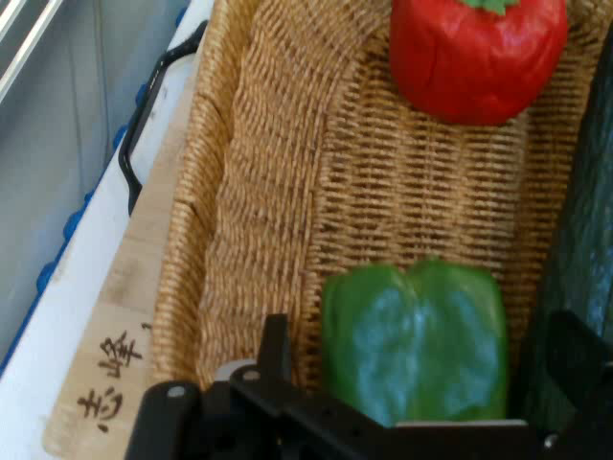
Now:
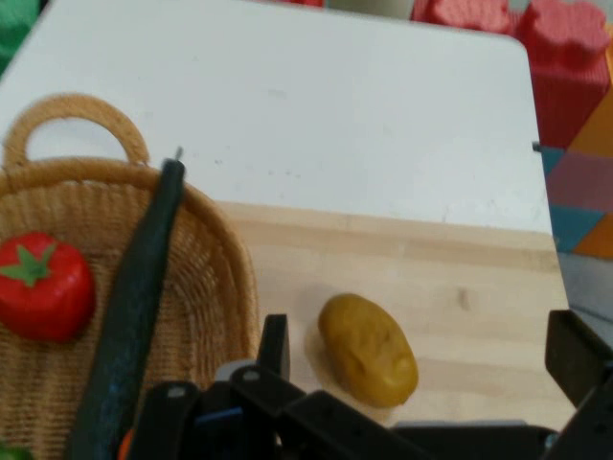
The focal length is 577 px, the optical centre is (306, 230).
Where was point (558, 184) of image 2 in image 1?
out of view
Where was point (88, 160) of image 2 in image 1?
out of view
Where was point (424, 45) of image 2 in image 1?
out of view
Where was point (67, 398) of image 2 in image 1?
[490, 215]
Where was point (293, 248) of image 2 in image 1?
out of view
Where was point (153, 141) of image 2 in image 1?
out of view
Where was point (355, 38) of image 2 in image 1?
out of view
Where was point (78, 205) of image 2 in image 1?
out of view
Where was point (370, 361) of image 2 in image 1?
out of view
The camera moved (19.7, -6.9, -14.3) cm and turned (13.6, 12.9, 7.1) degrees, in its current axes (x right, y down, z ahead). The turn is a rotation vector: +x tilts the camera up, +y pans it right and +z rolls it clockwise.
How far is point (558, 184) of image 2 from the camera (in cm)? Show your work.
In image 1: out of view, so can't triangulate
Estimated depth ≈ 111.2 cm
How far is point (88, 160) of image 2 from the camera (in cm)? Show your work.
In image 1: out of view, so can't triangulate
Estimated depth ≈ 45.5 cm
